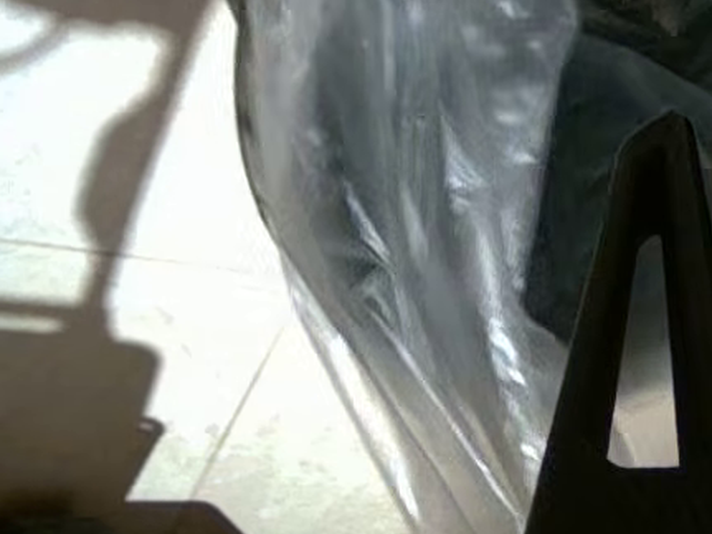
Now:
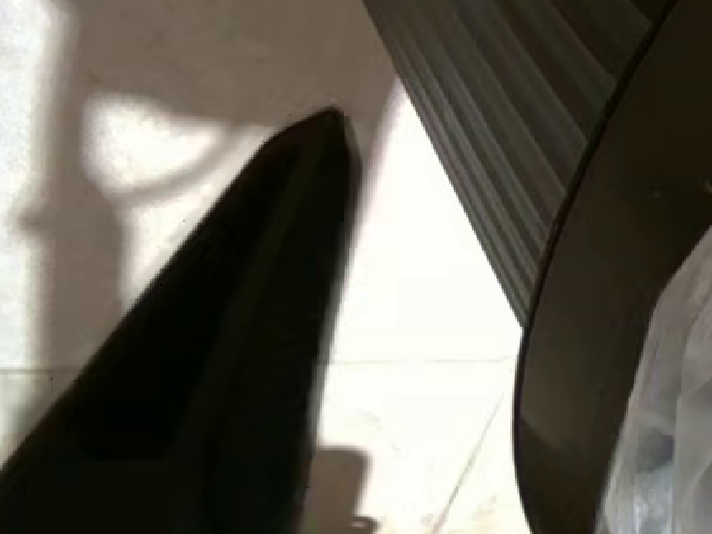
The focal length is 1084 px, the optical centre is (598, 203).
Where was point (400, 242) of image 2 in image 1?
[199, 153]
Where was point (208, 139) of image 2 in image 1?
[40, 26]
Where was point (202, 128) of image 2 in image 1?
[35, 15]
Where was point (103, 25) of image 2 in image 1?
out of view
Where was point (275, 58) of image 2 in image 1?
out of view
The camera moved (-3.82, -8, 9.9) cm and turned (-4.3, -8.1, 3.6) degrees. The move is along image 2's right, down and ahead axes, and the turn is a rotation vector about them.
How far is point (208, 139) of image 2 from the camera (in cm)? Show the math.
Match in image 1: (40, 26)
Lens distortion: small
Without the rotation = (40, 26) rotated by (4.3, 8.1, -3.6) degrees = (204, -16)
Shift in y = -16 - 139 = -155 px
Pixels from centre = -16 - 203 = -219 px
Depth = (focal length * move down - pixels from centre * move ahead) / shift = (1084 * (-8) - (-219) * 9.9) / (-155) = (-8672 - (-2168.1)) / (-155) = -6503.9 / (-155) = 42.0 cm
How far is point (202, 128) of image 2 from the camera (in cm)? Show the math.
Match in image 1: (35, 15)
Lens distortion: small
Without the rotation = (35, 15) rotated by (4.3, 8.1, -3.6) degrees = (199, -26)
Shift in y = -26 - 128 = -154 px
Pixels from centre = -26 - 203 = -229 px
Depth = (focal length * move down - pixels from centre * move ahead) / shift = (1084 * (-8) - (-229) * 9.9) / (-154) = (-8672 - (-2267.1)) / (-154) = -6404.9 / (-154) = 41.6 cm
